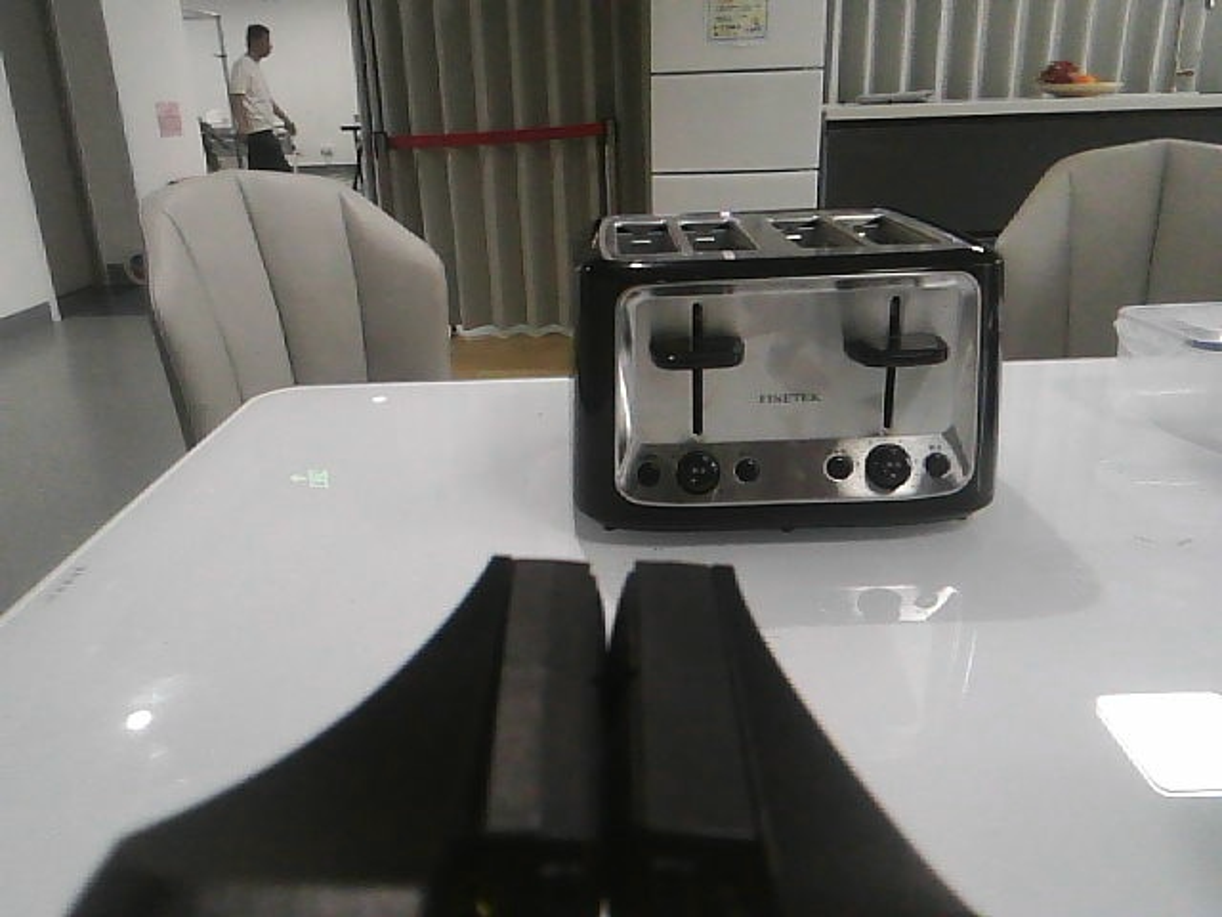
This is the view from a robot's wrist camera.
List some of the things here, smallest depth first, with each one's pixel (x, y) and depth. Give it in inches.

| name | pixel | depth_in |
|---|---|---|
| black silver toaster | [799, 367] | 21.6 |
| clear plastic container | [1171, 354] | 28.7 |
| beige upholstered chair | [260, 281] | 59.5 |
| beige upholstered chair | [1108, 230] | 67.2 |

